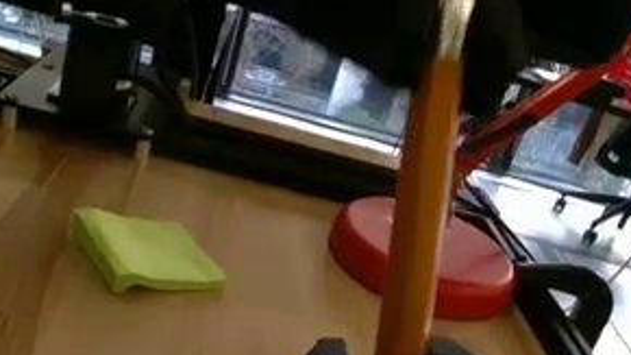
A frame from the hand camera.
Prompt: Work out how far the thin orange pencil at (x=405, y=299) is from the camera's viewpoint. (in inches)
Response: 4.0 inches

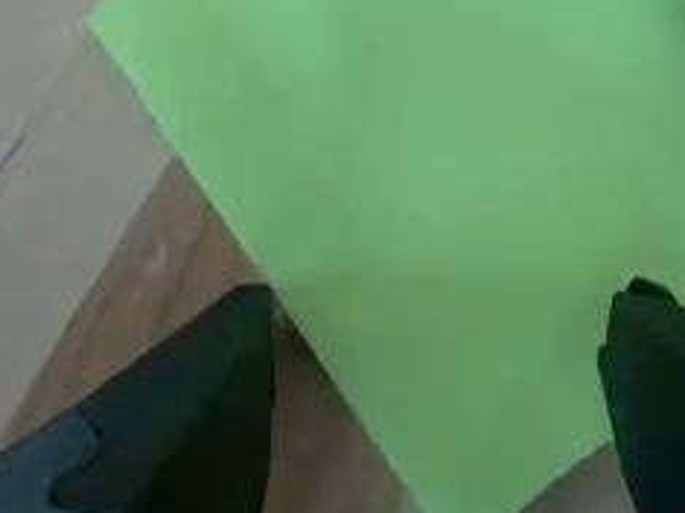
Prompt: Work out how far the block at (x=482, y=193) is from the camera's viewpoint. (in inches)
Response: 4.3 inches

